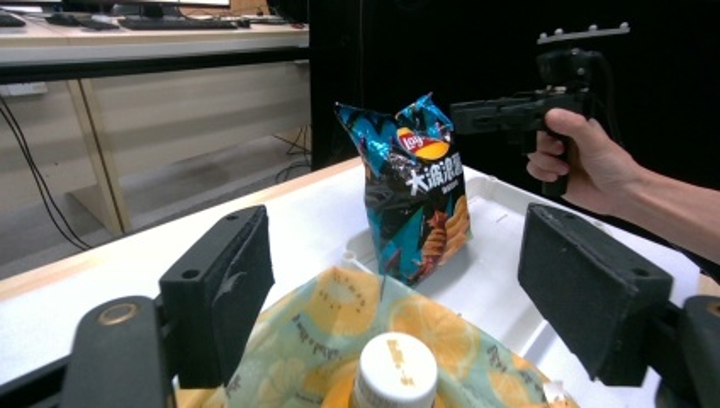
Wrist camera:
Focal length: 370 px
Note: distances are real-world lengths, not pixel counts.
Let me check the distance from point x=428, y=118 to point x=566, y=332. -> Looks like 1.2 feet.
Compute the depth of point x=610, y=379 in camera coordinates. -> Point x=610, y=379 sits about 0.2 feet away.
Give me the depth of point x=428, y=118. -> Point x=428, y=118 sits about 1.4 feet away.
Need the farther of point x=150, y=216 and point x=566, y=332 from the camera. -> Point x=150, y=216 is farther.
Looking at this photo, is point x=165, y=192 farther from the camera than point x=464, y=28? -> Yep.
